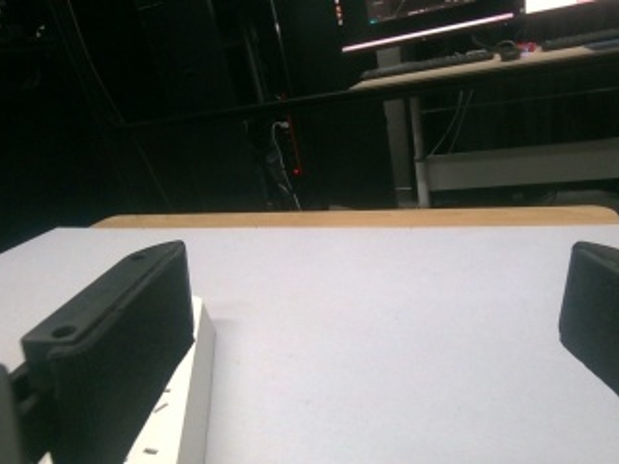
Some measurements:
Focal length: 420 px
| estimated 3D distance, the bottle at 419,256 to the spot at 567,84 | Not in this picture |
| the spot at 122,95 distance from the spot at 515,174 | 4.9 feet |
